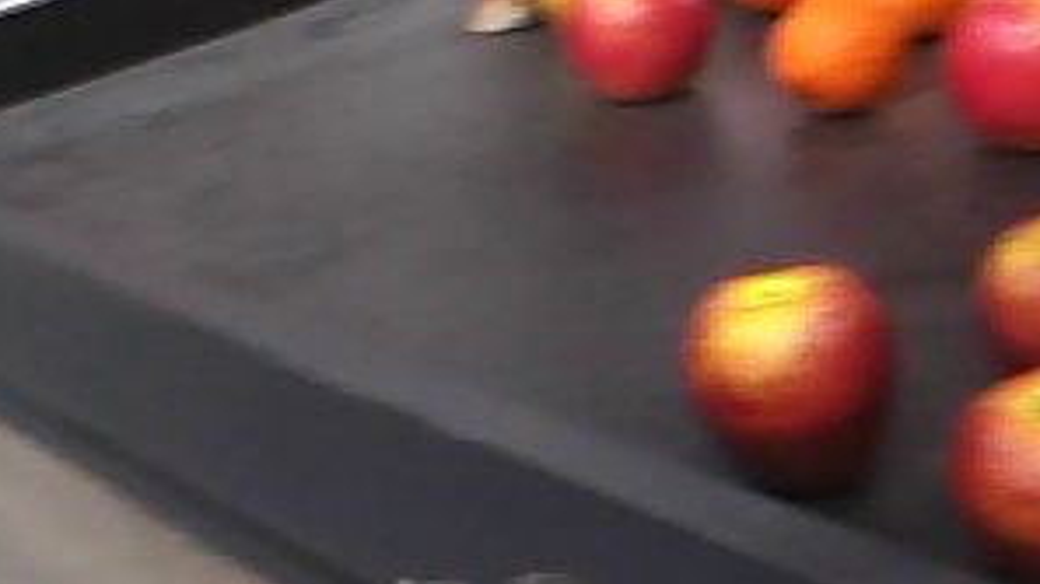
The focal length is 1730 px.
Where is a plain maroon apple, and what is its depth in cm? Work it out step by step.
Location: (789, 347)
Edges: (688, 379), (891, 379)
Apparent span = 891 − 688 = 203 px
Real span ≈ 7.2 cm
Distance = focal length × real span ÷ apparent span = 1730 × 7.2 ÷ 203 = 61.4 cm
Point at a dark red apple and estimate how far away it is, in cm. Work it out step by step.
Location: (635, 26)
Edges: (558, 33), (712, 33)
Apparent span = 712 − 558 = 154 px
Real span ≈ 9.9 cm
Distance = focal length × real span ÷ apparent span = 1730 × 9.9 ÷ 154 = 111.2 cm
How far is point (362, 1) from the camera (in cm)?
151.3
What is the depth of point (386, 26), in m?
1.421
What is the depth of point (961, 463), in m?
0.536
